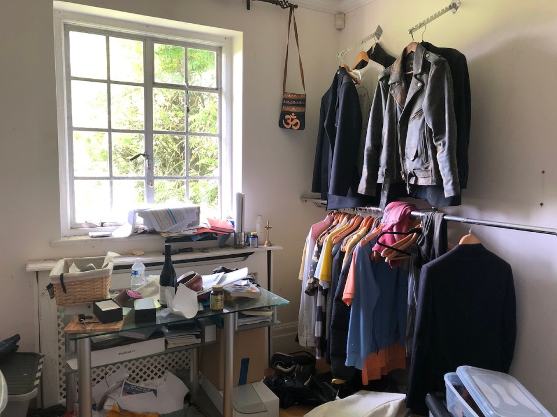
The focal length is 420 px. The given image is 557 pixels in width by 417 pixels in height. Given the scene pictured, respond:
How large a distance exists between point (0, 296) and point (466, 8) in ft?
9.15

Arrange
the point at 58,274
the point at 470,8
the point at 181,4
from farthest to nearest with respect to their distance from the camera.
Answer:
the point at 181,4, the point at 470,8, the point at 58,274

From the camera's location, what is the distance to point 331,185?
2.44m

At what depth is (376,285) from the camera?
6.95 feet

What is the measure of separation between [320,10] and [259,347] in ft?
7.44

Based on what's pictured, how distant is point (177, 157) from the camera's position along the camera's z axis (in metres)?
2.73

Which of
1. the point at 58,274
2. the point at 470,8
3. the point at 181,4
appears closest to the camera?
the point at 58,274

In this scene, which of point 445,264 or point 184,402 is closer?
point 445,264

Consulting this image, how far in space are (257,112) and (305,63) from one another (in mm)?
515

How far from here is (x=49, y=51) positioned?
2178 millimetres

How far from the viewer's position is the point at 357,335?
2109mm

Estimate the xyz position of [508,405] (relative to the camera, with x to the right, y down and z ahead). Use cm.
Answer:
(77, 66, 140)

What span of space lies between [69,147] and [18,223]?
518 millimetres

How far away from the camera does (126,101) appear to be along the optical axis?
256 centimetres

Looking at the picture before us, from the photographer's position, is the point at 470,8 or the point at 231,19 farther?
the point at 231,19

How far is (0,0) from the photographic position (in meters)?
2.07

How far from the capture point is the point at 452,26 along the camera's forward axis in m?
2.16

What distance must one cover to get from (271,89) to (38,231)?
165 cm

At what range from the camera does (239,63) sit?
2697 millimetres

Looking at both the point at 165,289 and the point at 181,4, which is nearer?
the point at 165,289

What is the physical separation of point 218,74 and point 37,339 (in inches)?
75.7

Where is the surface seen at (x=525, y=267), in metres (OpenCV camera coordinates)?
(1.10, 0.26, 1.84)

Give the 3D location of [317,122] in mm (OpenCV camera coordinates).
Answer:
(281, -619, 2984)
